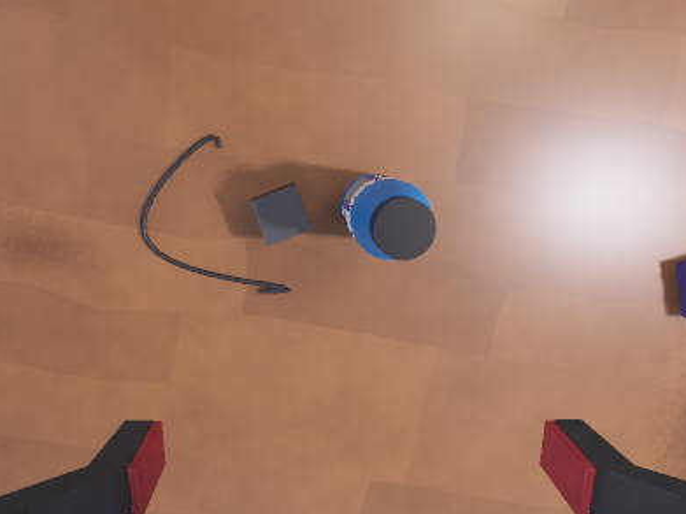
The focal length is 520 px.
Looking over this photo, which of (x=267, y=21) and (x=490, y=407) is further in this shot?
(x=490, y=407)

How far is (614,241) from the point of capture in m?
0.370

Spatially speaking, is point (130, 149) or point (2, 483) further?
point (2, 483)

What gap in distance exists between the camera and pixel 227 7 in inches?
12.38

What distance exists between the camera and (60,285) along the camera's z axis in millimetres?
337

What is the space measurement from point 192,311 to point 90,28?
186mm

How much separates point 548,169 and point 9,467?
43.3 centimetres

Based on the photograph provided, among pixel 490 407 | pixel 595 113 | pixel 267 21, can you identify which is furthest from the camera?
pixel 490 407

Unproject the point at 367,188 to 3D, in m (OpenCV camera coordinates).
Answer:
(0.013, -0.036, 0.280)

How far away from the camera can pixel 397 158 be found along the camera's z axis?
1.127 ft

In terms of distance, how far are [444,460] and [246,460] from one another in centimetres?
14.9

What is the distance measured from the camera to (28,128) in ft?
1.034

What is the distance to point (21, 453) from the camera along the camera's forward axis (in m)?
0.358

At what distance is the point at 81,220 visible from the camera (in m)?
0.330

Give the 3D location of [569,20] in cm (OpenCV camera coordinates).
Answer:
(13.7, -14.4, 33.7)

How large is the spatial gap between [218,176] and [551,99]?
0.217m

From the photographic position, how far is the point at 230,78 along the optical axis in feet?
1.058
